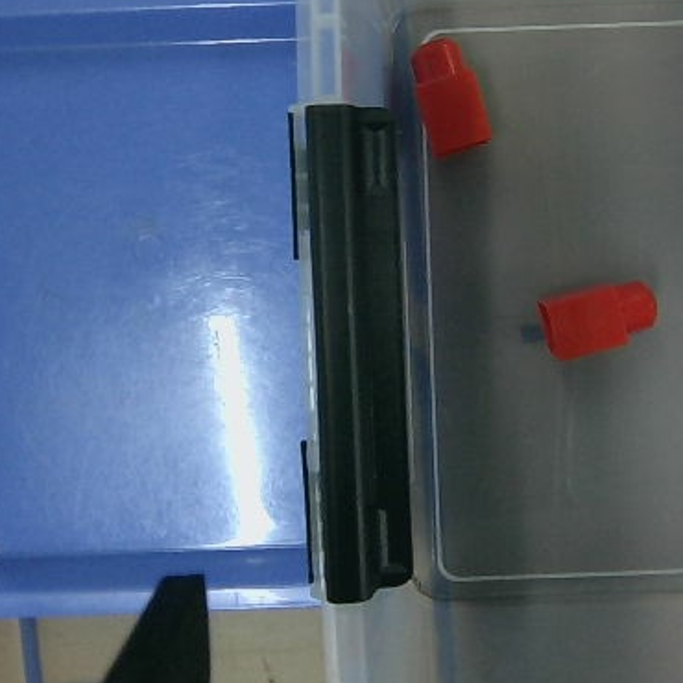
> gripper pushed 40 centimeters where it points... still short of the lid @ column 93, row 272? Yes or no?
no
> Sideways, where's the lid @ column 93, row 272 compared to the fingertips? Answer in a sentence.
The off-center distance of the lid @ column 93, row 272 from the gripper centerline is 7.4 inches to the left.
